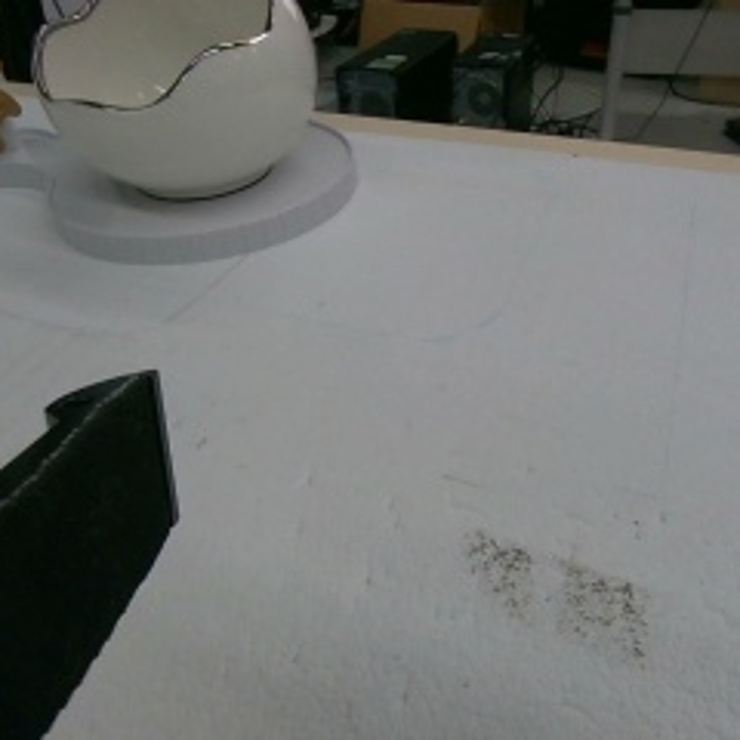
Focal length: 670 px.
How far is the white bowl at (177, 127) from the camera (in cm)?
30.9
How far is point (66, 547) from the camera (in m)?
0.066
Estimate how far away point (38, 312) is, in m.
0.294
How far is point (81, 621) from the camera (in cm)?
6.8
